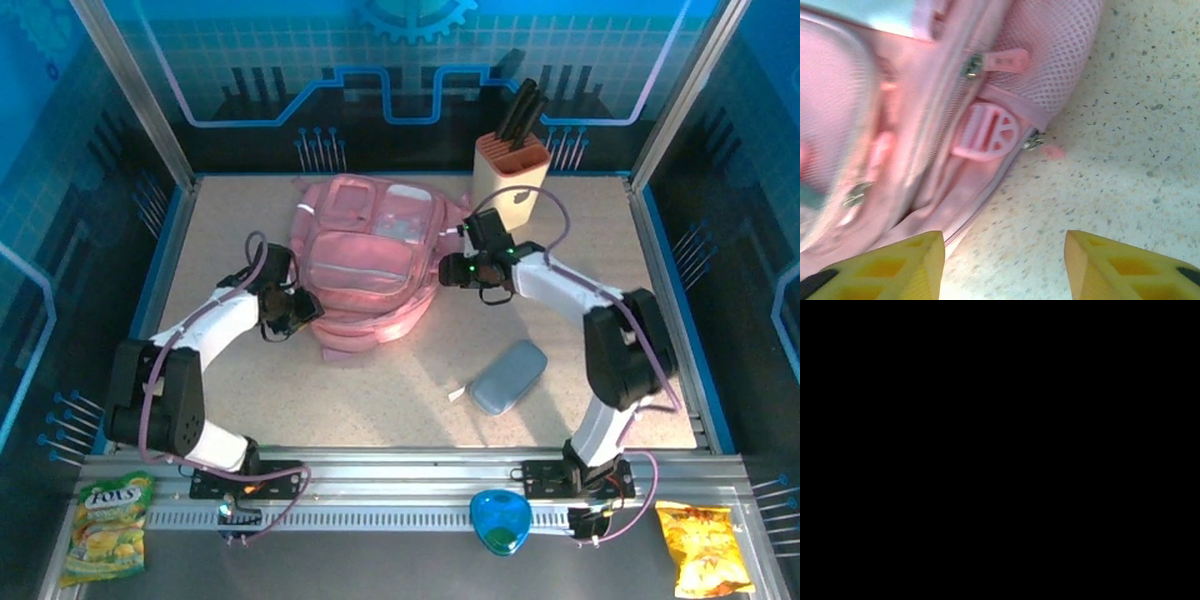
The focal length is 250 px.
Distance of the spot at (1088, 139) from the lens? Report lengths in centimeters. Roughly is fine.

17 centimetres

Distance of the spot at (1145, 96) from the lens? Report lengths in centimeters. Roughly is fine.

16 centimetres

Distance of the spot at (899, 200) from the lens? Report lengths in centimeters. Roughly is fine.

14 centimetres

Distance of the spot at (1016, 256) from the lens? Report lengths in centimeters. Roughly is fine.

18 centimetres

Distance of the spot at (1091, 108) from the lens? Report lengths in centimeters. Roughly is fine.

17 centimetres

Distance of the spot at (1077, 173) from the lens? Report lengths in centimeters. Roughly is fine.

17 centimetres

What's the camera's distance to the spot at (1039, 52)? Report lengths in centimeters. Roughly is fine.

13 centimetres

